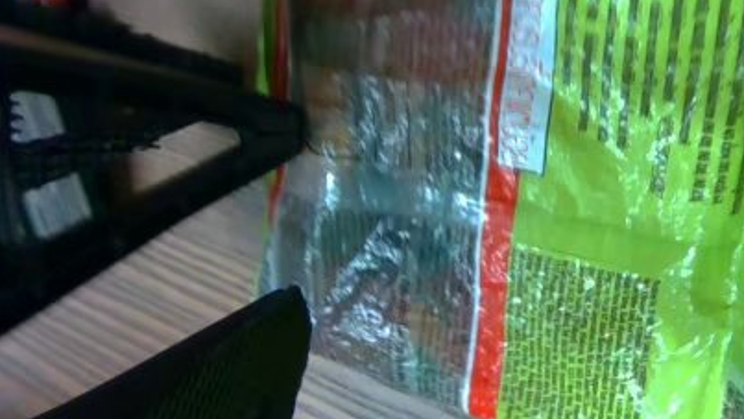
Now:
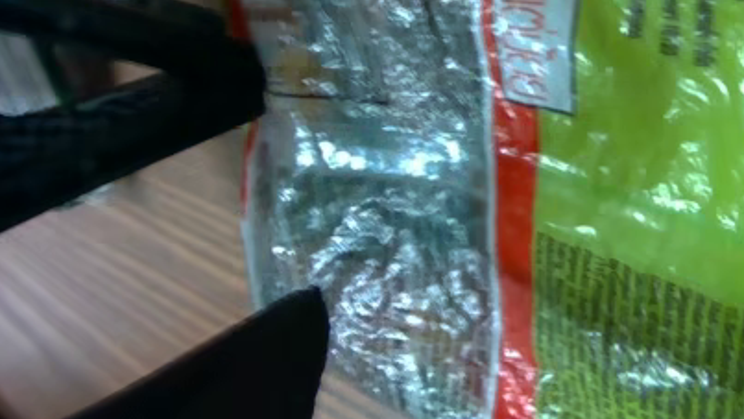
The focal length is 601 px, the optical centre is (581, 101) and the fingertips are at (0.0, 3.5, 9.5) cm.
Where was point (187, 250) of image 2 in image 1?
[182, 293]
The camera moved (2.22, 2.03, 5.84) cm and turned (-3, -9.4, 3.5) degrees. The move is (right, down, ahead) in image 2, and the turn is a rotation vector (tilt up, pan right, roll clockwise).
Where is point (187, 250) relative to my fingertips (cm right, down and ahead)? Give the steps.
Match in image 1: (182, 293)
Lens distortion: small
With the camera's turn undone = (182, 293) rotated by (3, 9.4, -3.5) degrees = (326, 263)
Parallax in x = 326 - 187 = 139 px
Pixels from centre = 326 - 581 = -255 px
Depth = (focal length * move right - pixels from centre * move ahead) / parallax = (601 * 2.22 - (-255) * 5.84) / 139 = (1334.22 - (-1489.2)) / 139 = 2823.42 / 139 = 20.3 cm
Right of the camera: about -13.5 cm
Down from the camera: about 5.1 cm
Offset = (right, down, depth) - fingertips = (-13.5, 5.1, 20.3) - (0.0, 3.5, 9.5) = (-13.5, 1.6, 10.8) cm
Would the fingertips close on that exact spot? no
